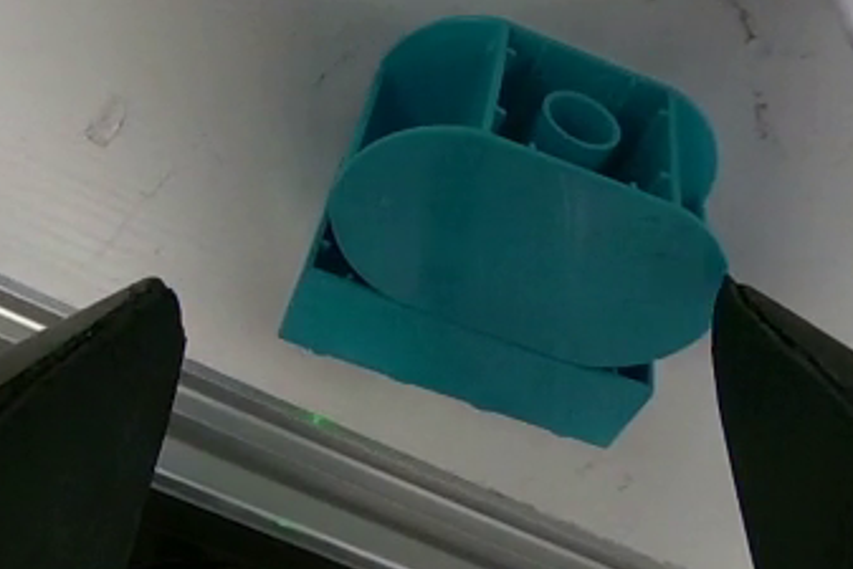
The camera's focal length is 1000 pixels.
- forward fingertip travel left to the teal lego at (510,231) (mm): 8
